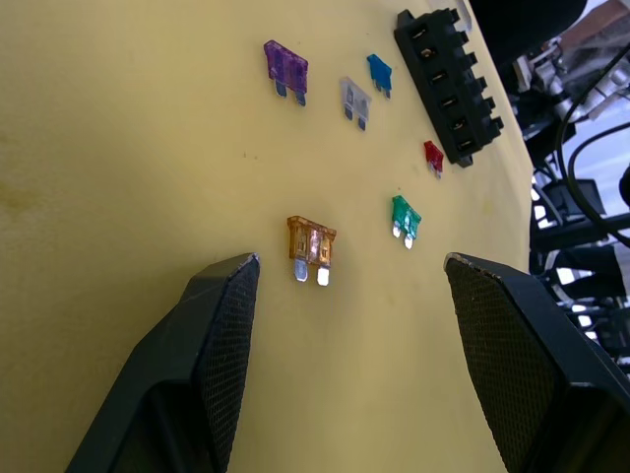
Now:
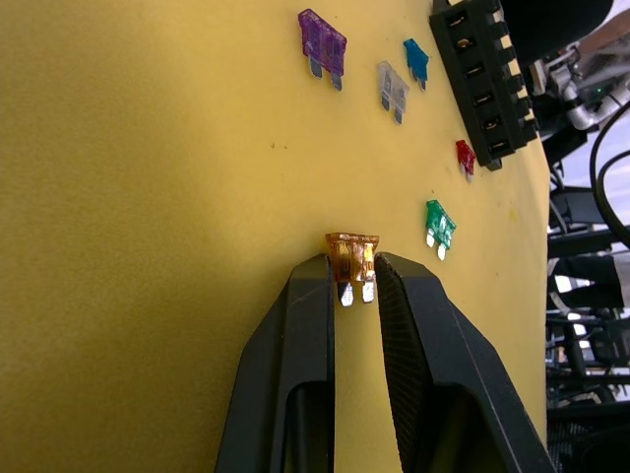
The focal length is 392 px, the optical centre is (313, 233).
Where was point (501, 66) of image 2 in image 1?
[462, 71]
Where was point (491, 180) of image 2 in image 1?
[463, 176]
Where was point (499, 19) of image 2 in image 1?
[462, 27]
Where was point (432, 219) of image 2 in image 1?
[397, 212]
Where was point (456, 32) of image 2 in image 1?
[419, 43]
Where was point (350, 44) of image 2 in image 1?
[312, 66]
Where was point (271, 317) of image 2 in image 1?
on the gripper
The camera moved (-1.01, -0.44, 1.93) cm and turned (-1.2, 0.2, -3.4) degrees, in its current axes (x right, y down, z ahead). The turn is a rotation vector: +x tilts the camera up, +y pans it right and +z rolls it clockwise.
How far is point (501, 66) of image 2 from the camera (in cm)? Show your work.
Same point in image 1: (462, 71)
Lens distortion: small
Without the rotation = (462, 71) rotated by (1.2, -0.2, 3.4) degrees = (471, 71)
Parallax in x = 471 - 501 = -30 px
Pixels from centre = 471 - 313 = 158 px
Depth = (focal length × move right - pixels from centre × move ahead) / parallax = (392 × (-1.01) - 158 × 1.93) / (-30) = (-395.92 - 304.94) / (-30) = -700.86 / (-30) = 23.4 cm
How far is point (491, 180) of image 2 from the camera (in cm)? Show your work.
Same point in image 1: (463, 176)
Lens distortion: small
Without the rotation = (463, 176) rotated by (1.2, -0.2, 3.4) degrees = (465, 177)
Parallax in x = 465 - 491 = -26 px
Pixels from centre = 465 - 313 = 152 px
Depth = (focal length × move right - pixels from centre × move ahead) / parallax = (392 × (-1.01) - 152 × 1.93) / (-26) = (-395.92 - 293.36) / (-26) = -689.28 / (-26) = 26.5 cm
